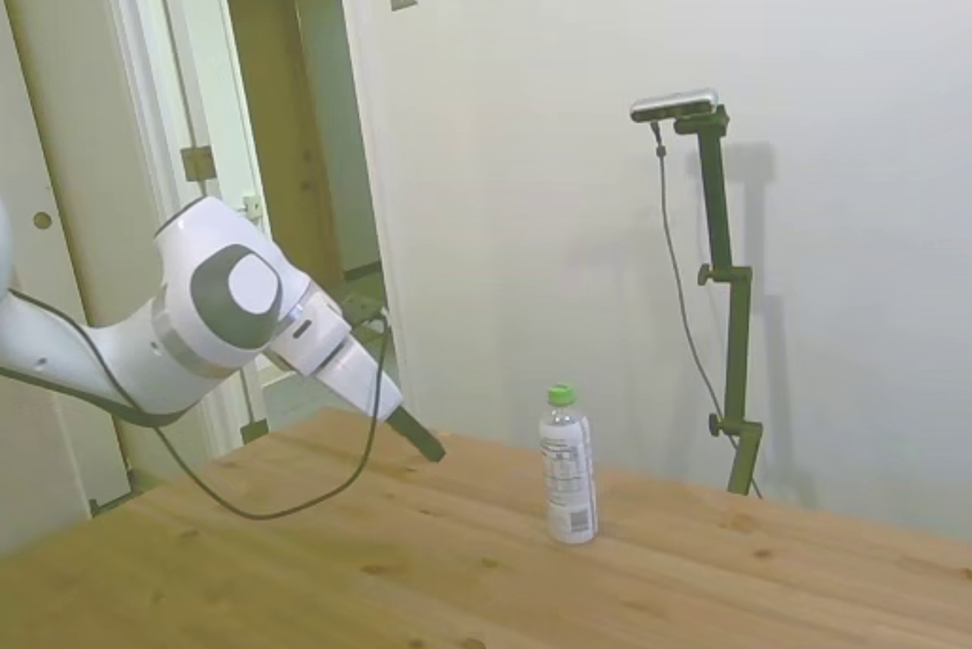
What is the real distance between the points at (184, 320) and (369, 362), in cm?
16.9
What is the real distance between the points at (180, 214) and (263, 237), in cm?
7.9
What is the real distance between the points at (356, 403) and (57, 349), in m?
0.251
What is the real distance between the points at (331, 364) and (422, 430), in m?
0.135
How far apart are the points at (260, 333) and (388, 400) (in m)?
0.139
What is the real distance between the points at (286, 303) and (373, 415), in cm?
13.3
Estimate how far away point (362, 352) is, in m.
0.680
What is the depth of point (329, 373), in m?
0.676
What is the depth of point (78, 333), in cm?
62.3
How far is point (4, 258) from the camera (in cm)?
48.0
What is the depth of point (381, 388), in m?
0.686
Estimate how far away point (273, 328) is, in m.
0.640
